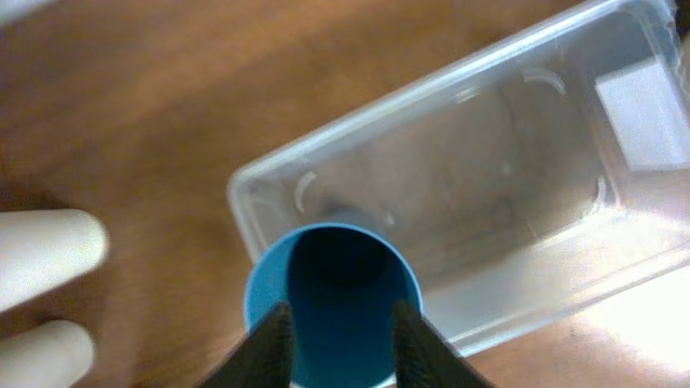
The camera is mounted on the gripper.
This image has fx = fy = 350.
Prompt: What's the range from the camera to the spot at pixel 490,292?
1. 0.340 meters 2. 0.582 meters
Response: 1.

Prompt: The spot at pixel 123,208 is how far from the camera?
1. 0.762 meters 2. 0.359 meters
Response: 2.

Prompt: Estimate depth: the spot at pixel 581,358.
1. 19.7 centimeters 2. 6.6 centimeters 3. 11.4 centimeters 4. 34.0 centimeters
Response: 4.

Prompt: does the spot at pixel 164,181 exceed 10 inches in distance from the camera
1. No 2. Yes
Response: 2.

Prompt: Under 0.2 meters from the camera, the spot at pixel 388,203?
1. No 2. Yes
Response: 1.

